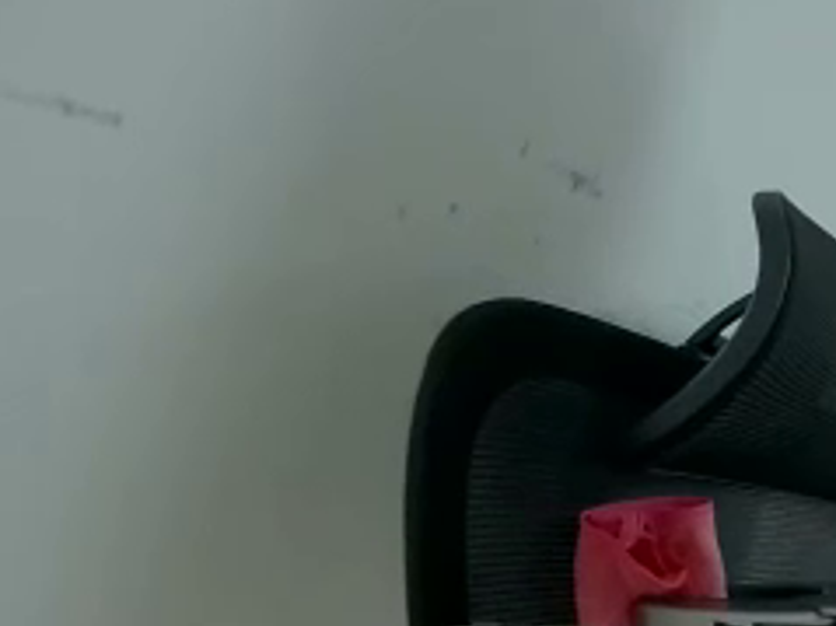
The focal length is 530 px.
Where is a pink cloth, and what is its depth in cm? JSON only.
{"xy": [641, 554], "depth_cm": 24.6}
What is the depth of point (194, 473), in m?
0.24
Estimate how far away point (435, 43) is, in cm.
25.6
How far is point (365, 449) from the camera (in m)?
0.29
